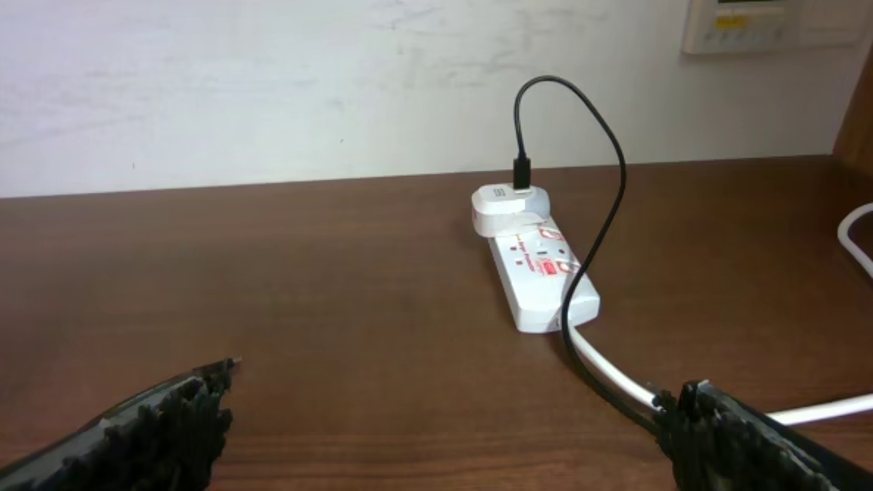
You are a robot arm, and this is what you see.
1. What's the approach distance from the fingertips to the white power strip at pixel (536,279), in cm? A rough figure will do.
25
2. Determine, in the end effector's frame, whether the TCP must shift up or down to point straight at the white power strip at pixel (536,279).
down
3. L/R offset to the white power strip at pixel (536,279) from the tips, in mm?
right by 66
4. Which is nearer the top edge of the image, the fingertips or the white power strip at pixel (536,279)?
the white power strip at pixel (536,279)
